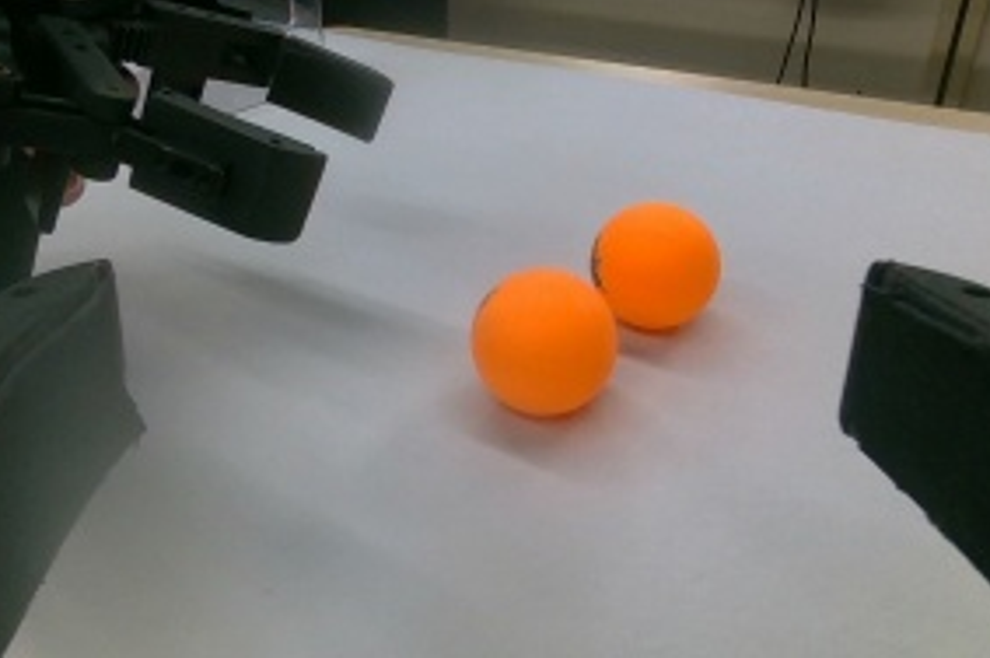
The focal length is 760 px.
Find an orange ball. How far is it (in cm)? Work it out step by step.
Pixel: (543, 334)
Endpoints: (493, 290), (597, 394)
Apparent span = √((597 − 493)² + (394 − 290)²) = 147 px
Physical span ≈ 3.7 cm
Distance from the camera = focal length × physical span ÷ apparent span = 760 × 3.7 ÷ 147 = 19.1 cm
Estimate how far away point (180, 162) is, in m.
0.163
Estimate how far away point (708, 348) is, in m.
0.236
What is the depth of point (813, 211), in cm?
31.1
